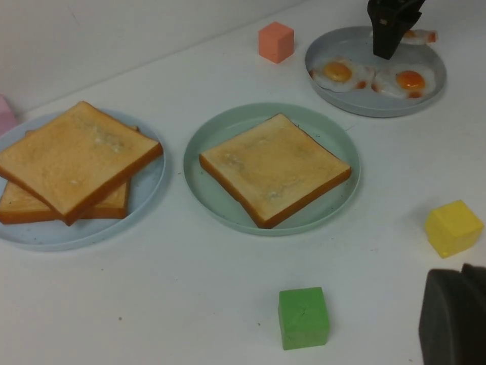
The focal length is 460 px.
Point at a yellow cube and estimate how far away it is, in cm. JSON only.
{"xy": [453, 226], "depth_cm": 41.0}
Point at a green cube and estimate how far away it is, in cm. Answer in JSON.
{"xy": [302, 307], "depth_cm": 34.7}
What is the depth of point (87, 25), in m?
0.521
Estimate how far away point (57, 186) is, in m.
0.413
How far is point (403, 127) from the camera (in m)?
0.552
